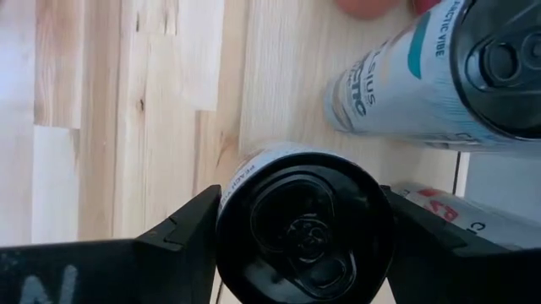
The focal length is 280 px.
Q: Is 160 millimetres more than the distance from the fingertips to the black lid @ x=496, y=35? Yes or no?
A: Yes
